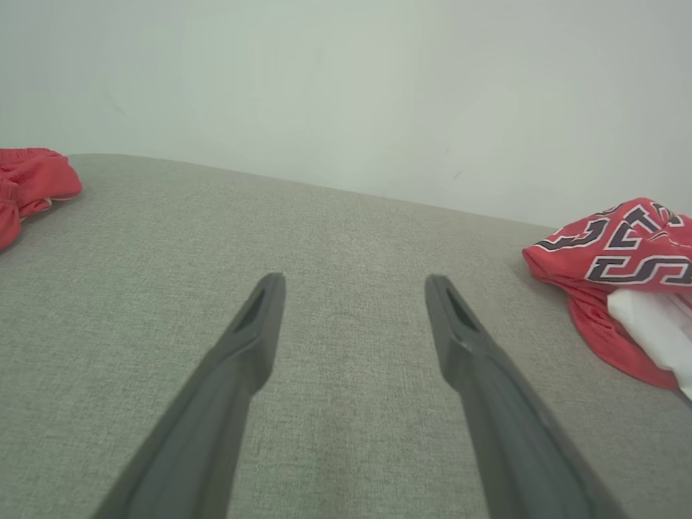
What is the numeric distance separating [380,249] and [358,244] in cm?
2.0

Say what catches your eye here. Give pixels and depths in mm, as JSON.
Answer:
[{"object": "garment", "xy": [666, 288], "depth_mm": 239}]

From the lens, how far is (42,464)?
145 mm

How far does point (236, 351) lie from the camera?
0.256 ft

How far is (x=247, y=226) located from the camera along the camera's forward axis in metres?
0.307

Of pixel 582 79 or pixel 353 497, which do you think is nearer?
pixel 353 497

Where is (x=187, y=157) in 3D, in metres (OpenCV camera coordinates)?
(-0.266, -0.171, 0.582)

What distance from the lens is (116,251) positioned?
0.253m

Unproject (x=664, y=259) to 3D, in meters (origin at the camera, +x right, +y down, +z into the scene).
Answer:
(0.216, 0.000, 0.237)

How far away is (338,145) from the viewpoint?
0.580 m

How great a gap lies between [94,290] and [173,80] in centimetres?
42.8

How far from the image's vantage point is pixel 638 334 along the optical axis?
24.4 cm

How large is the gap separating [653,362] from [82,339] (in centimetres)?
36.1

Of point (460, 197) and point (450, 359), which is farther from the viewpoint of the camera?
point (460, 197)

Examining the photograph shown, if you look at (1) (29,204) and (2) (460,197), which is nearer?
(1) (29,204)

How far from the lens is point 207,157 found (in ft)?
1.914

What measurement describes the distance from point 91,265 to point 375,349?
201 millimetres

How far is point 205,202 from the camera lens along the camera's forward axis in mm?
333
